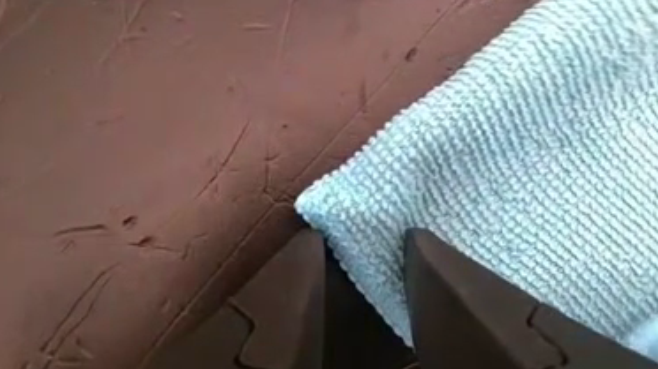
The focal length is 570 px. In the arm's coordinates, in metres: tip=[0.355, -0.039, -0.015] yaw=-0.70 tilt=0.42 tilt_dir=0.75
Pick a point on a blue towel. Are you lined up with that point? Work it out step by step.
Blue towel: pixel (632, 158)
Where the gripper would land: (365, 261)
Error right in the picture ≈ 0.051 m
Error up in the picture ≈ 0.020 m
Picture right, in the arm's axes = (cos(yaw), sin(yaw)) = (cos(-0.70), sin(-0.70)) = (0.765, -0.644)
Picture up, in the arm's axes = (-sin(yaw), cos(yaw)) = (0.644, 0.765)
Move = error right × picture right + error up × picture up = 0.051 × (0.765, -0.644) + 0.020 × (0.644, 0.765) = (0.052, -0.018) m
Target = tip + move = (0.355, -0.039) + (0.052, -0.018) = (0.407, -0.057) m
Length of the move = √(0.052² + (-0.018)²) = 0.055 m
Lined up (within 0.02 m)? 0.055 ≥ 0.02, so no
